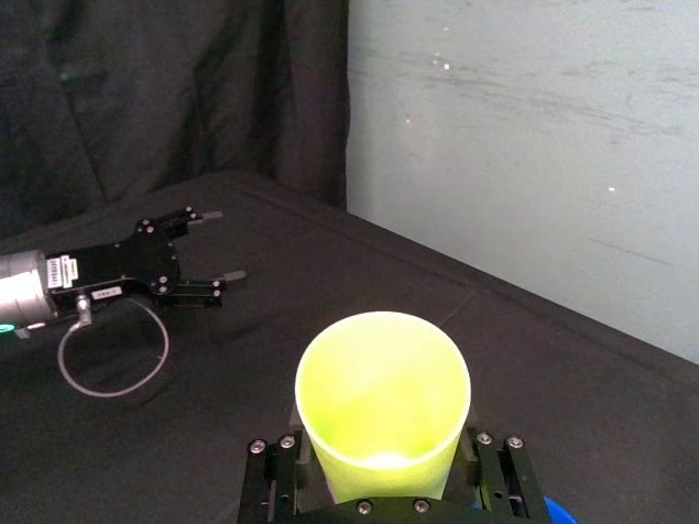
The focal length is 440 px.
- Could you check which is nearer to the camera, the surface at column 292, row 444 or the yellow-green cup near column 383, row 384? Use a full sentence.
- Comparing the surface at column 292, row 444 with the yellow-green cup near column 383, row 384, the nearer to the camera is the surface at column 292, row 444.
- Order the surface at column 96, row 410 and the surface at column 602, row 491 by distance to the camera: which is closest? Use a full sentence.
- Weighing the surface at column 96, row 410 against the surface at column 602, row 491 for camera distance, the nearer is the surface at column 602, row 491.
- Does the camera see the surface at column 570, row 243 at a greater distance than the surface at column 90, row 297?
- Yes
